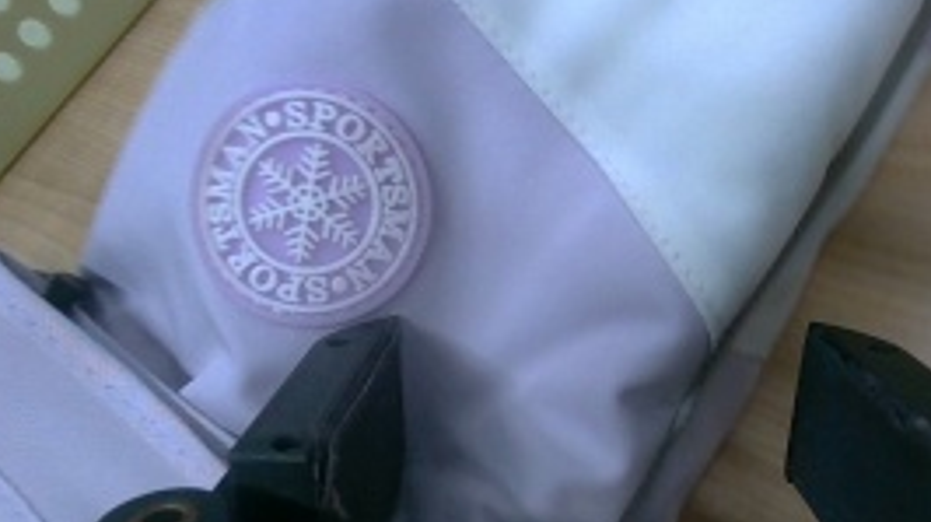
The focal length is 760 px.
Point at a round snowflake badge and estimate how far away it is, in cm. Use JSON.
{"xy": [309, 197], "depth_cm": 10.1}
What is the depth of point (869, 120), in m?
0.134
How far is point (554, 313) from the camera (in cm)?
9.7
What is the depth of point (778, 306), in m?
0.123
